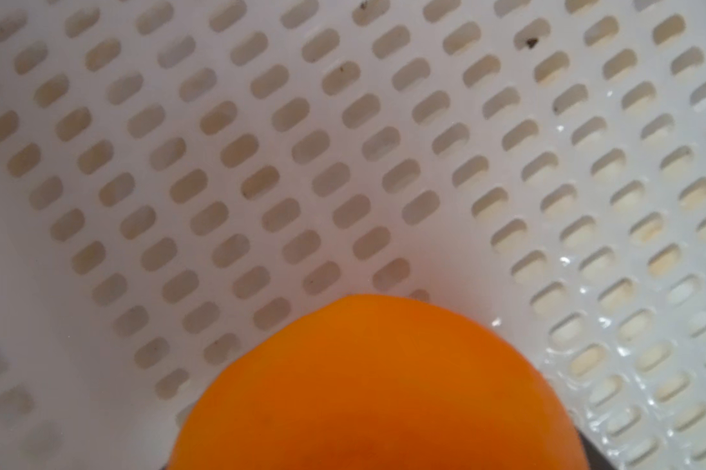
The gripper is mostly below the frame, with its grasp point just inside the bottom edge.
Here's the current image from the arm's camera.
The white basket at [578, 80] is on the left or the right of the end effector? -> right
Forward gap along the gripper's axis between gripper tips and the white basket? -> 5.3 cm
